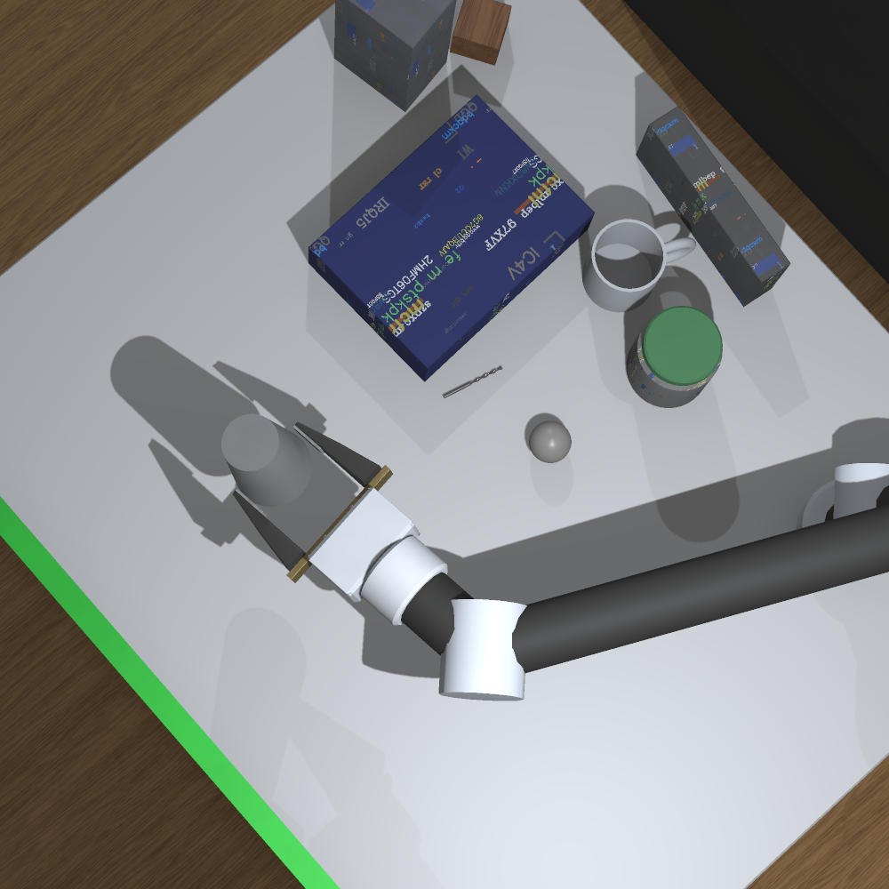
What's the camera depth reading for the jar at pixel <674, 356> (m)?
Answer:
2.06 m
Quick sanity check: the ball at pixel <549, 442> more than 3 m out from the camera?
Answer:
No
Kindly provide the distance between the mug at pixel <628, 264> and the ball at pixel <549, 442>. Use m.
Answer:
0.20 m
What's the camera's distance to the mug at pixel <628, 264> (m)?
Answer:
2.18 m
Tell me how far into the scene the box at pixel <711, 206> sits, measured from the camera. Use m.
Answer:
2.10 m
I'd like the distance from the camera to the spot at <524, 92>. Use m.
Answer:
2.21 m
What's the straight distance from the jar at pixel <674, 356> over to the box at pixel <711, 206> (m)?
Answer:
0.15 m
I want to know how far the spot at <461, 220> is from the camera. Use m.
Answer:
2.12 m
